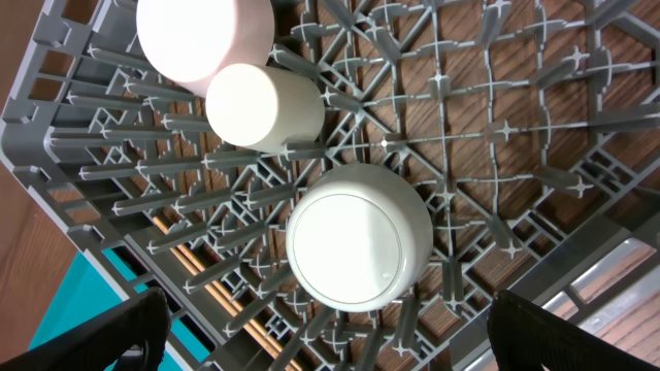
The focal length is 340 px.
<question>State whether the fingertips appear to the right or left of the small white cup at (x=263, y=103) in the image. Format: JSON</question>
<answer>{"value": "right"}</answer>
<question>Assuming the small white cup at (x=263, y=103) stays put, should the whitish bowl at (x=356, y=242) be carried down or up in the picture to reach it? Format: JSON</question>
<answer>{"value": "up"}</answer>
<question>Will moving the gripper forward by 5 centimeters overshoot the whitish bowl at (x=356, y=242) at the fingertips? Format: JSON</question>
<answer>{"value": false}</answer>
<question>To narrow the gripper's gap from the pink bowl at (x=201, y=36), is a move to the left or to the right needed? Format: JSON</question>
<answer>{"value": "left"}</answer>
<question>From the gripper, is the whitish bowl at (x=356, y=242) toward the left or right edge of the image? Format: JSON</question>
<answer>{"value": "right"}</answer>
